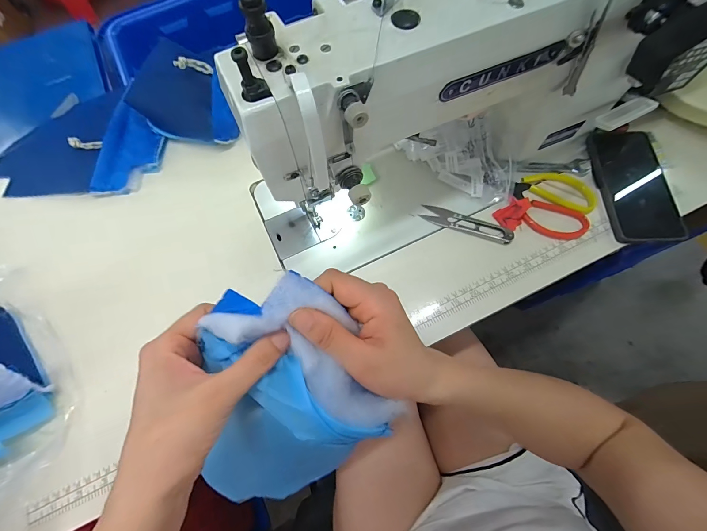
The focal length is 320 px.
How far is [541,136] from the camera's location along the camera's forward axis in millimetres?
397

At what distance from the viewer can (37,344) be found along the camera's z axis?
37.2cm

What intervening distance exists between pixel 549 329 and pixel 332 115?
1033mm

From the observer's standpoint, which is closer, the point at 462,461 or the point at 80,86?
the point at 462,461

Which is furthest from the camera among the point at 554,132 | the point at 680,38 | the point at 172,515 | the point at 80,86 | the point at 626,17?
the point at 80,86

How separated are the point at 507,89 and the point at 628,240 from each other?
0.25 m

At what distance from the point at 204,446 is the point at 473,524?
37.3 centimetres

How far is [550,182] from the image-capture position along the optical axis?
426mm

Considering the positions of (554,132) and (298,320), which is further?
(554,132)

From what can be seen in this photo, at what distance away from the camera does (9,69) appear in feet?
2.04

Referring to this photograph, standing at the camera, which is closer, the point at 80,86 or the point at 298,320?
the point at 298,320

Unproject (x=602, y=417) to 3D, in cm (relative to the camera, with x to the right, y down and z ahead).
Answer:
(22.8, 13.9, 29.3)

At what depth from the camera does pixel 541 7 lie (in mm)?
236

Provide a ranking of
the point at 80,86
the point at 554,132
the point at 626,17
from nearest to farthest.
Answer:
the point at 626,17 → the point at 554,132 → the point at 80,86

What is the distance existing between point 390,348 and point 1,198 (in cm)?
58.5

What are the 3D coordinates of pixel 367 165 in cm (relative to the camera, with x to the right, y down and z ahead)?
(1.9, -13.6, 43.6)

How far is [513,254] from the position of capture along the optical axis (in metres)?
0.39

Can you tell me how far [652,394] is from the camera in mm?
865

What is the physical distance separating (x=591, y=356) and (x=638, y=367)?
0.366 feet

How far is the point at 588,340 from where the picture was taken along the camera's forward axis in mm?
973

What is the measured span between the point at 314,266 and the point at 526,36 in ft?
0.97

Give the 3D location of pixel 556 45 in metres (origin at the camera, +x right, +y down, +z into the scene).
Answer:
(0.173, -0.187, 0.271)

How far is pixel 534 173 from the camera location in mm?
431
